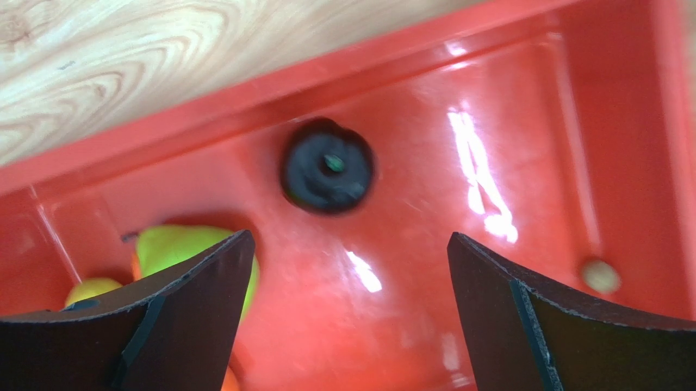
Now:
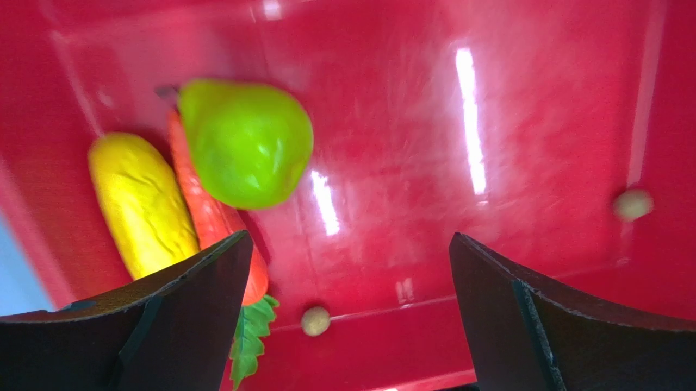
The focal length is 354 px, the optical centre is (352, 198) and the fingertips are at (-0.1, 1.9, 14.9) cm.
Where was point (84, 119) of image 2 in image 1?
[66, 269]
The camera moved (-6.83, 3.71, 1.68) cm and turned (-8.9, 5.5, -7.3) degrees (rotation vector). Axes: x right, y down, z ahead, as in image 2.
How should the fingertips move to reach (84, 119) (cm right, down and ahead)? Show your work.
In image 1: (66, 269)
Lens distortion: small
Without the rotation = (66, 269) rotated by (8.9, -5.5, 7.3) degrees = (5, 175)
Disparity in x = 5 - 84 = -79 px
Pixels from centre = 5 - 352 = -347 px
Depth = (focal length · move right - pixels from centre · move ahead) / disparity = (354 · (-6.83) - (-347) · 1.68) / (-79) = (-2417.82 - (-582.96)) / (-79) = -1834.86 / (-79) = 23.2 cm
Right of the camera ≈ -17.8 cm
Down from the camera ≈ -5.3 cm
Offset = (right, down, depth) - fingertips = (-17.8, -5.3, 23.2) - (-0.1, 1.9, 14.9) = (-17.7, -7.2, 8.3) cm
If I closed now, would that point be between the fingertips? no
